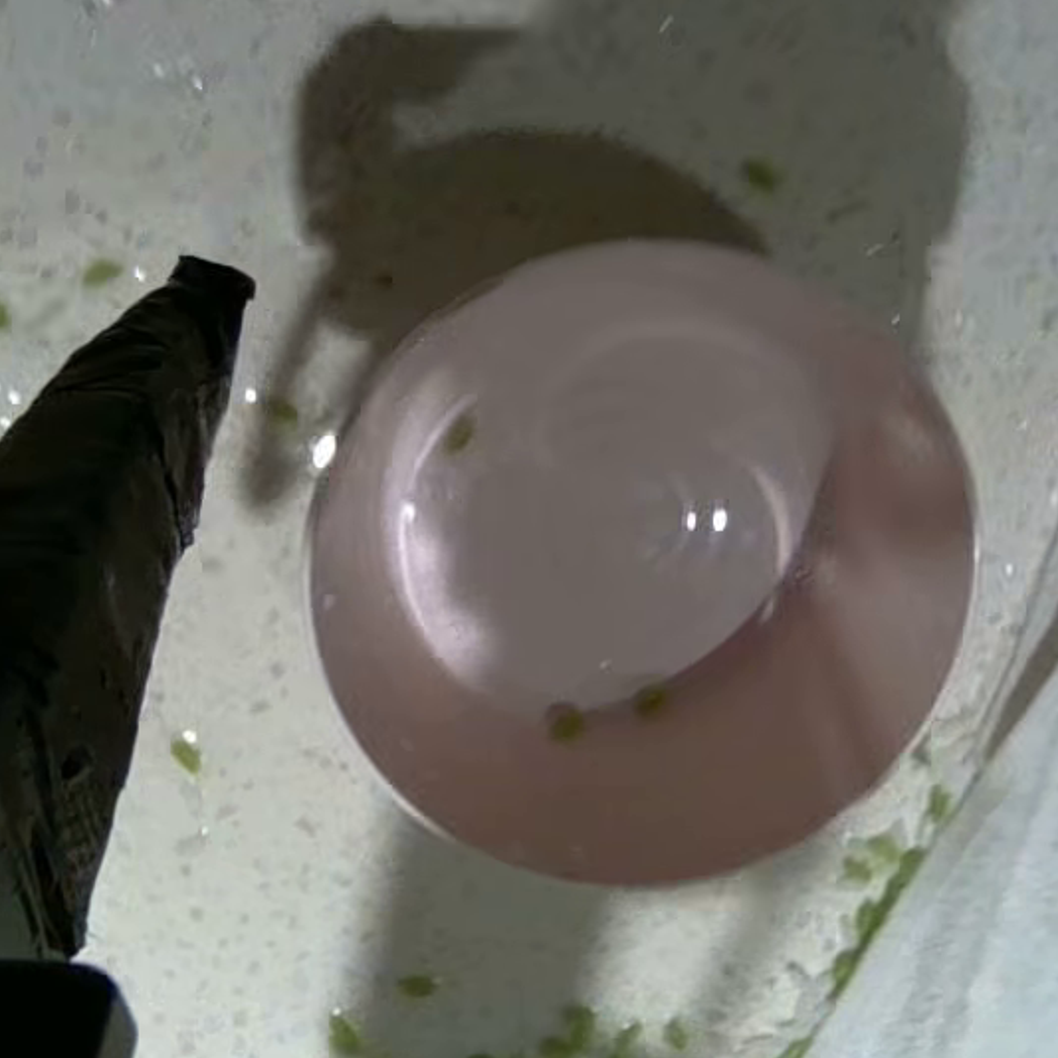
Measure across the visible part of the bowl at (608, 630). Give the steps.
Real span ≈ 12.8 cm
Edges: (496, 855), (785, 275)
Apparent span = √((785 - 496)² + (855 - 275)²) = 648 px
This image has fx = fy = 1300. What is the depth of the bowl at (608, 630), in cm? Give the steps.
Depth = focal length × real span / apparent span = 1300 × 12.8 / 648 = 25.7 cm
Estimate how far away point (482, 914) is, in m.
0.293
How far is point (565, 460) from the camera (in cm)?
26.2
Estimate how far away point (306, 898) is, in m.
0.292
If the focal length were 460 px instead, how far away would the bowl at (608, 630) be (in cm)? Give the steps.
Depth = focal length × real span / apparent span = 460 × 12.8 / 648 = 9.1 cm
